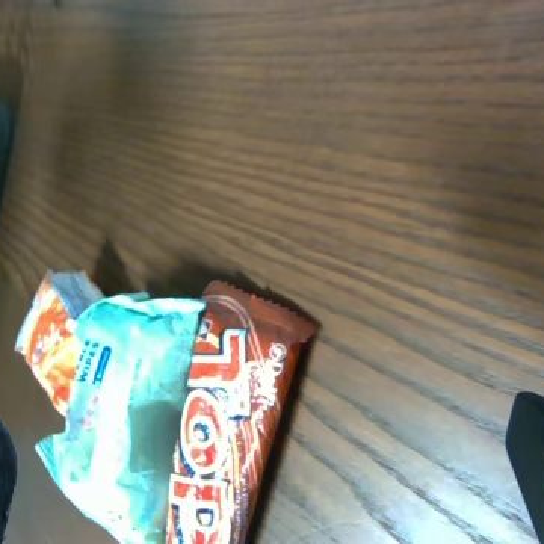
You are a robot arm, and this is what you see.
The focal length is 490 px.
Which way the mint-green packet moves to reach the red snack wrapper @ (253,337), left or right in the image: right.
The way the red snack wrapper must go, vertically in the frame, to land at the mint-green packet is down.
